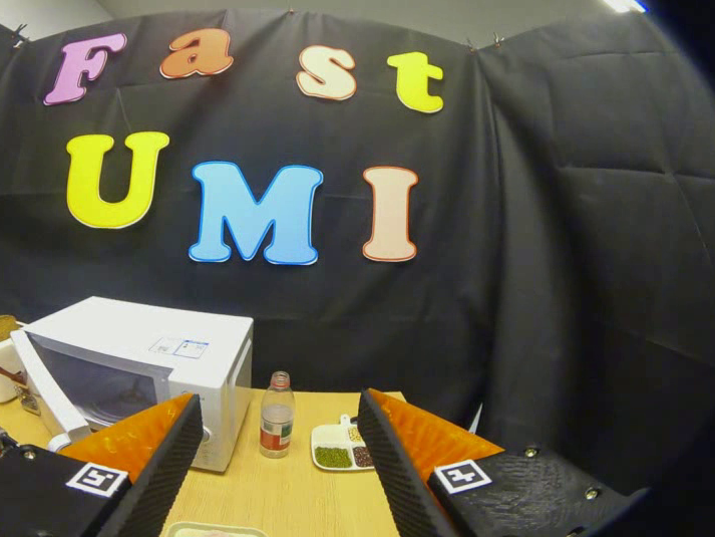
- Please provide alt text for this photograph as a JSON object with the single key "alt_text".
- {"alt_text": "A gripper with orange and black fingers faces a white microwave, a bottle and a divided dish, with colourful letters on a black curtain behind."}
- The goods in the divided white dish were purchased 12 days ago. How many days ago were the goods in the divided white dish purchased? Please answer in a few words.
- 12 days ago
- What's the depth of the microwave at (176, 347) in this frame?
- Close to 445 mm.
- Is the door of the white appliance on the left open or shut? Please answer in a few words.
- It is open.
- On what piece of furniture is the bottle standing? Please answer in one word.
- Table
